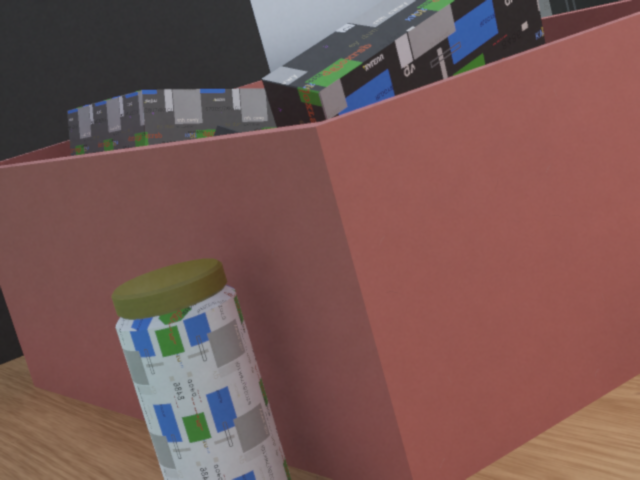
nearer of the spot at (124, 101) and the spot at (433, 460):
The spot at (433, 460).
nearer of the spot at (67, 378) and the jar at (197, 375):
The jar at (197, 375).
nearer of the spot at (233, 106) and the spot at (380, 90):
The spot at (380, 90).
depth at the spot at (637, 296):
0.745 m.
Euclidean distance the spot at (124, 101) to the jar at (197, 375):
0.412 m.
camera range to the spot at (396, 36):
0.778 m.
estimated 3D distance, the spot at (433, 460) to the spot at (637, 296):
0.191 m.
